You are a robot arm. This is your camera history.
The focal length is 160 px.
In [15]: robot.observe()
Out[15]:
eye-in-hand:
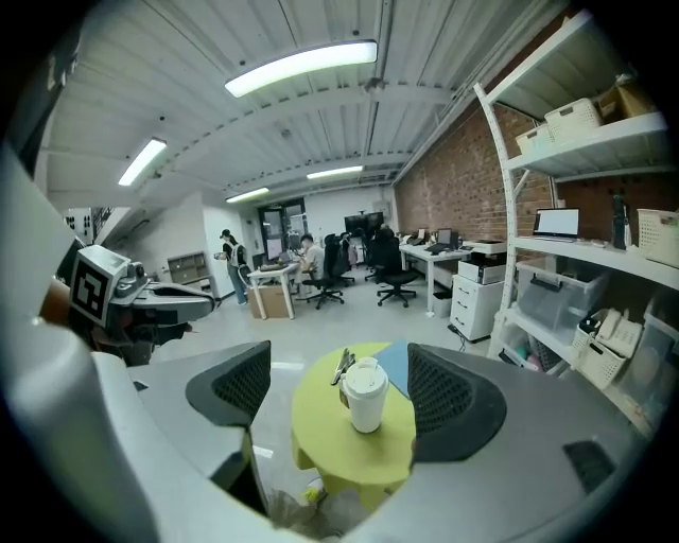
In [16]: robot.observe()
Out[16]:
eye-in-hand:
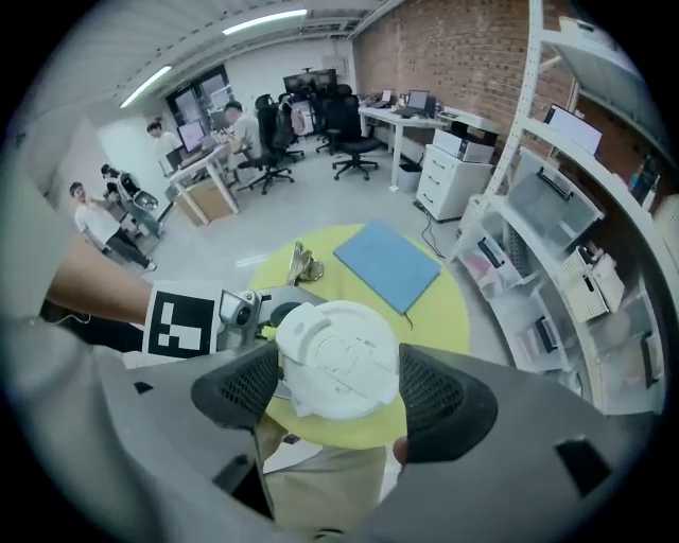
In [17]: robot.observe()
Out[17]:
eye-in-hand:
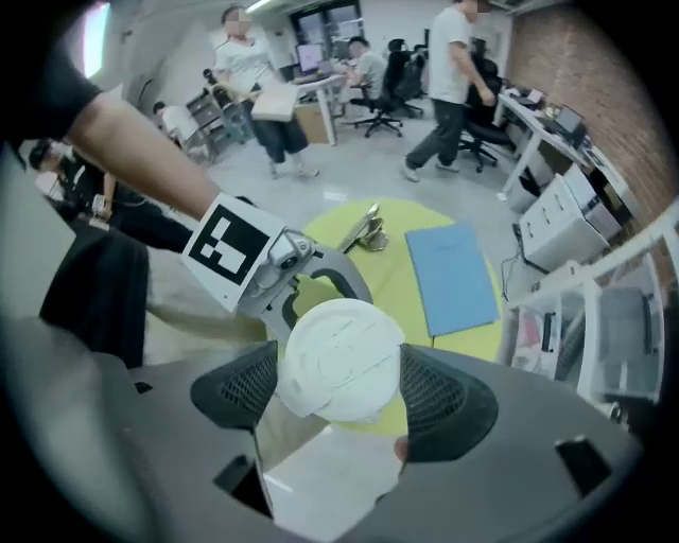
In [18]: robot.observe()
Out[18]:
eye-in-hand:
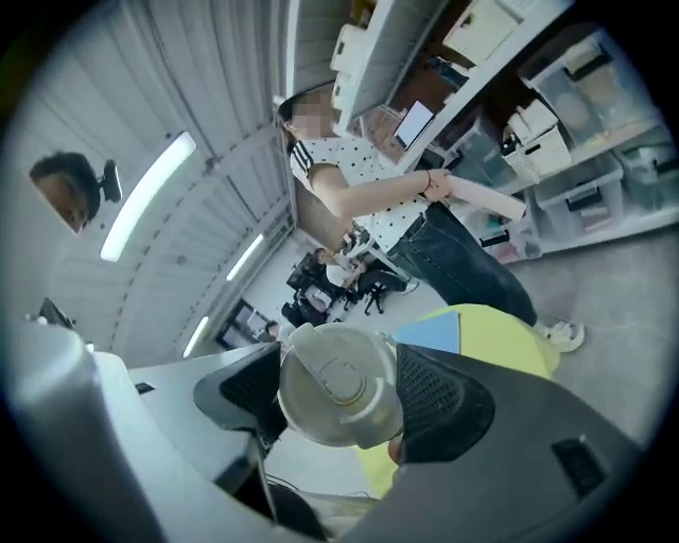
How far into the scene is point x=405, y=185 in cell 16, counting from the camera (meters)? 1.60
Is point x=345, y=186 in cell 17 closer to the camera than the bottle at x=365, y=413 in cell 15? no
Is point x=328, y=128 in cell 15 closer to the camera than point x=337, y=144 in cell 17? no
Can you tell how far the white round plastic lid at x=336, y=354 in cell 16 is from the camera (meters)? 0.09
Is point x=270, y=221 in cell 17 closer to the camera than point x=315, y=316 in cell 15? yes
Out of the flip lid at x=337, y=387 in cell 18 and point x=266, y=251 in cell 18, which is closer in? flip lid at x=337, y=387 in cell 18
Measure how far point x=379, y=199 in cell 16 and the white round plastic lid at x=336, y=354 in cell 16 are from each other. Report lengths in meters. 1.81
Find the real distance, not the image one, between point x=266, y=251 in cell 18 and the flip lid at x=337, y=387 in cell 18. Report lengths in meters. 5.05
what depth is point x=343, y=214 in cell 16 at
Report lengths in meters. 1.57
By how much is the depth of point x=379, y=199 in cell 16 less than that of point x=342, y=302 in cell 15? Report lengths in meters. 1.06
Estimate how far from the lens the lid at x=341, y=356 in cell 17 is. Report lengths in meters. 0.09
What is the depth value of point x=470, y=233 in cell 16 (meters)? 0.76
